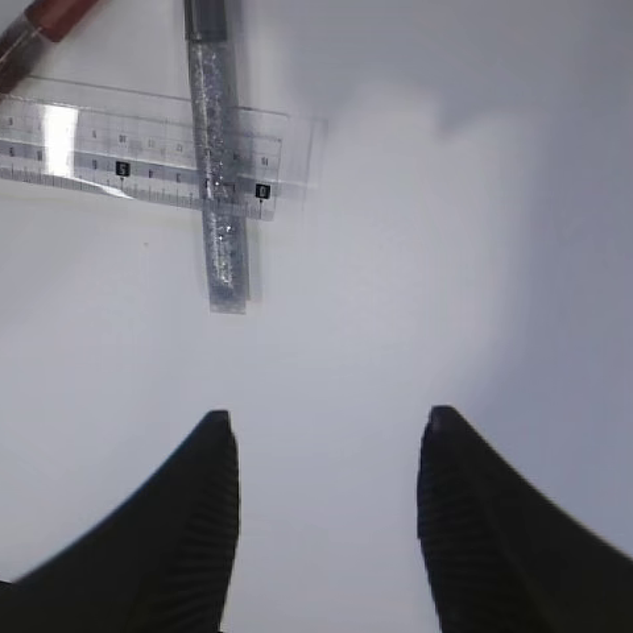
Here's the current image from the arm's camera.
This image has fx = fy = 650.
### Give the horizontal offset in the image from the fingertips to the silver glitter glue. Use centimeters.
3.5cm left

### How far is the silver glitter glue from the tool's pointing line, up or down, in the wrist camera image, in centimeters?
1.7cm up

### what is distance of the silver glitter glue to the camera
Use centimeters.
Around 22.7cm

